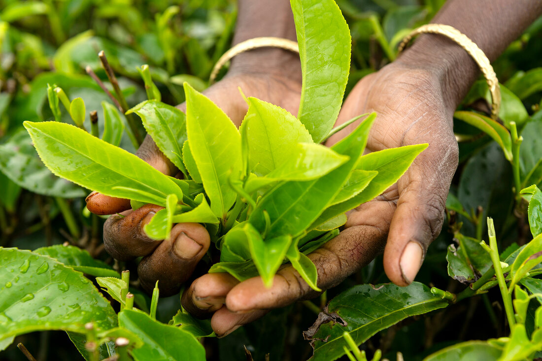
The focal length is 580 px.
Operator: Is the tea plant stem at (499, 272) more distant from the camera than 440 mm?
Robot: nope
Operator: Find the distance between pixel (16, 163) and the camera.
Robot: That's 373 mm.
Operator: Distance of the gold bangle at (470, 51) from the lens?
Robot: It's about 365 mm away.
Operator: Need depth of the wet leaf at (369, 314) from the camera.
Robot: Around 278 mm.
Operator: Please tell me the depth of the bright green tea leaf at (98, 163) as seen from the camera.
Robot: It's 251 mm away.
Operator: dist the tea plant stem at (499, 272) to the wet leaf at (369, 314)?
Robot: Approximately 63 mm.
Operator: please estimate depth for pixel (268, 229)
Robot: Its depth is about 246 mm.
